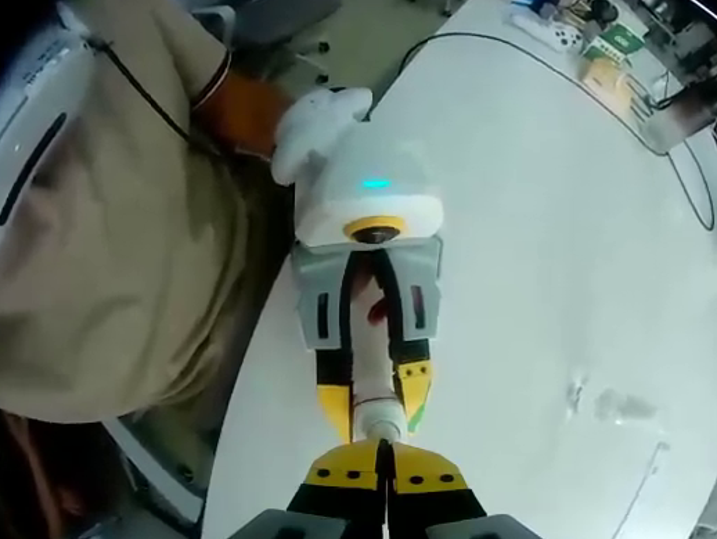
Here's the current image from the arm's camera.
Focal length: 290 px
Between the bottle located at (374, 365) and the cover located at (619, 406), what's the distance? Report lengths in m. Roughly is fine. Format: JSON
Answer: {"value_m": 0.23}
How far away does the cover located at (619, 406) sit from the point where this was shot? Report lengths in m. Roughly is fine. Format: JSON
Answer: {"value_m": 0.16}
Give me the depth of the bottle located at (374, 365). Report lengths in m. Roughly is fine. Format: JSON
Answer: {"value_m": 0.22}
distance from camera to pixel (285, 270)? Report lengths in m. Roughly is fine. Format: JSON
Answer: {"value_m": 0.24}
Report the point-to-point distance between pixel (364, 94) and pixel (493, 402). Report lengths in m. Roughly is fine. Format: JSON
Answer: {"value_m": 0.25}
From the camera, how far is pixel (195, 297)? Report lengths in m. Roughly is fine. Format: JSON
Answer: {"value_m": 0.24}
Need depth of pixel (357, 64) from the camera. Report lengths in m. Roughly is fine. Format: JSON
Answer: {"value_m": 1.17}
How far off is pixel (623, 317) from whoever took this picture? Report lengths in m. Roughly is fine. Format: JSON
Answer: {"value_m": 0.24}
